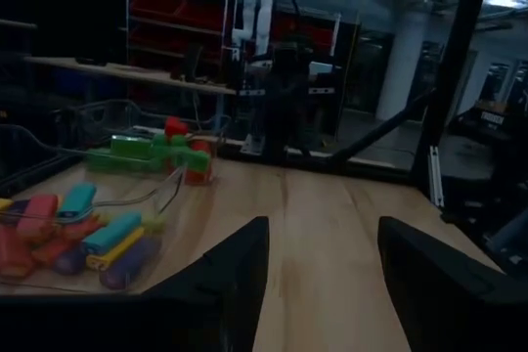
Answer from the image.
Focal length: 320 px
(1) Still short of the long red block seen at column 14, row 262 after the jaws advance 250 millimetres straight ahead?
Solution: No.
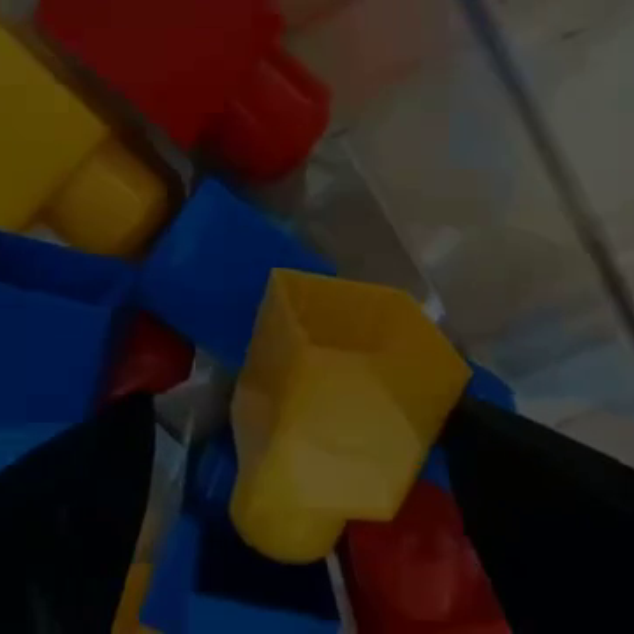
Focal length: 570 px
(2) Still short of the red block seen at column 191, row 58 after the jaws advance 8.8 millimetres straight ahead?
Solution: Yes.
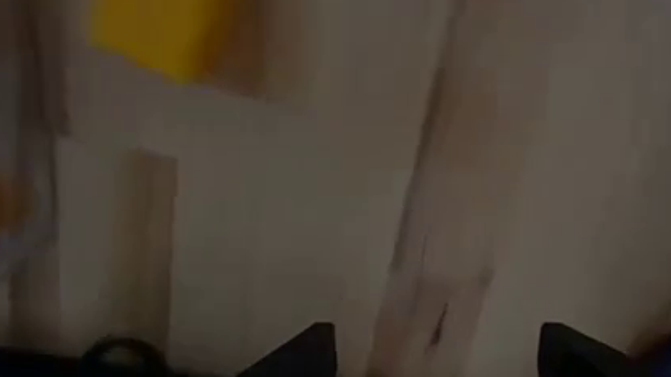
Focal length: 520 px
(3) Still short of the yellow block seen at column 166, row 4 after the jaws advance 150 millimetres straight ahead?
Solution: No.
